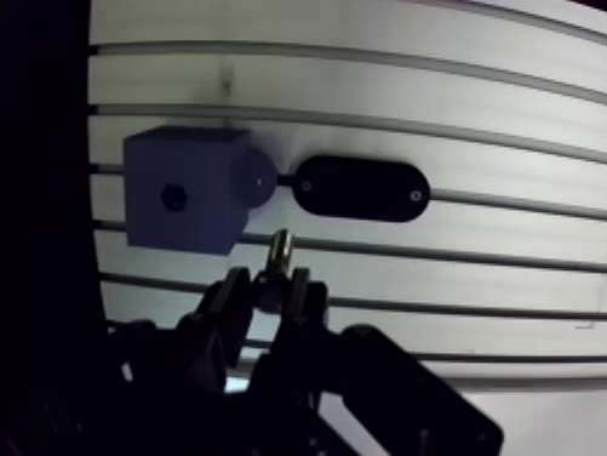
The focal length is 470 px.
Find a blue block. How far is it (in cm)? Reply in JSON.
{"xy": [199, 176], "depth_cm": 27.9}
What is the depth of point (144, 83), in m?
0.323
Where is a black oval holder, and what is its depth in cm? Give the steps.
Pixel: (348, 187)
Edge pixels: (289, 181), (429, 195)
Size in pixels = sqrt((429 - 289)^2 + (195 - 181)^2) = 141 px
True size ≈ 10.5 cm
Depth = focal length * true size / size in pixels = 470 * 10.5 / 141 = 35.0 cm
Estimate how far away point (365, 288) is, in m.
0.386
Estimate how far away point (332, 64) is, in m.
0.324
